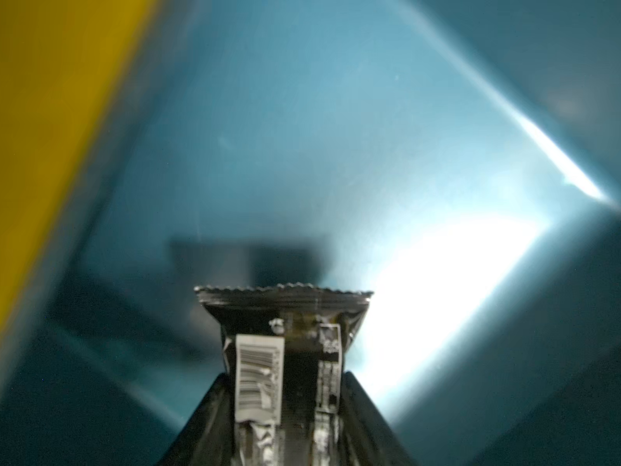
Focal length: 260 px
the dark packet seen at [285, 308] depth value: 7.4 centimetres
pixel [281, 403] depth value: 7.3 centimetres
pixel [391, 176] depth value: 10.1 centimetres
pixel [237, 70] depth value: 9.3 centimetres
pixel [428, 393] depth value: 11.8 centimetres
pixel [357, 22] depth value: 9.1 centimetres
